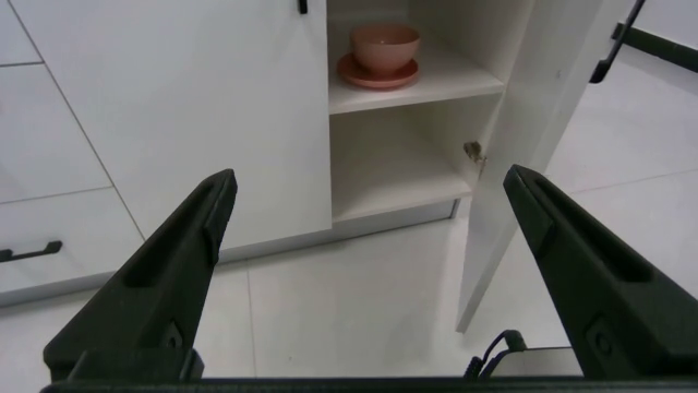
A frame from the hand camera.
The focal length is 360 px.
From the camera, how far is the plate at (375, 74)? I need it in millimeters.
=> Roughly 704 millimetres
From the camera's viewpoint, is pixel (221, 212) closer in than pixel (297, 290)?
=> Yes
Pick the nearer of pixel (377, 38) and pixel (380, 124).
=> Pixel (377, 38)
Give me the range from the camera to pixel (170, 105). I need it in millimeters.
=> Roughly 548 millimetres
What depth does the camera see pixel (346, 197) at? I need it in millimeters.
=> Roughly 870 millimetres
